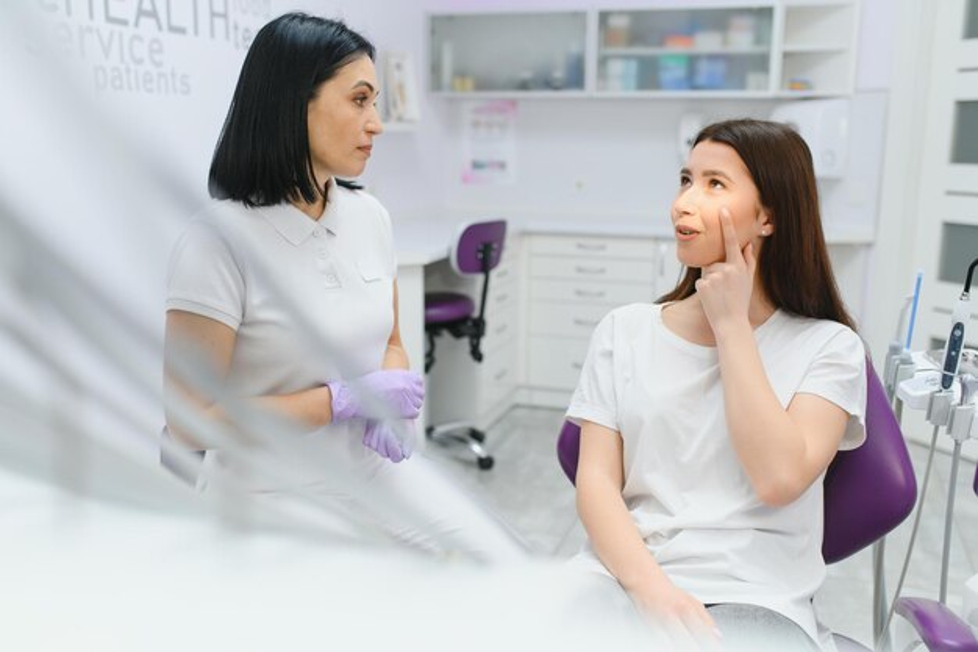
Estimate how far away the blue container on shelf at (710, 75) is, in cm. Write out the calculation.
Opposite edges: (693, 73), (727, 73)
Actual size ~ 15.7 cm
Size in the image = 727 - 693 = 34 px
Focal length ~ 930 px
Depth = focal length * actual size / size in the image = 930 * 15.7 / 34 = 429.4 cm
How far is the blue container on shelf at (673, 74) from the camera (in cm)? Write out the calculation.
Opposite edges: (673, 54), (673, 90)
Actual size ~ 16.5 cm
Size in the image = 90 - 54 = 36 px
Depth = focal length * actual size / size in the image = 930 * 16.5 / 36 = 426.2 cm
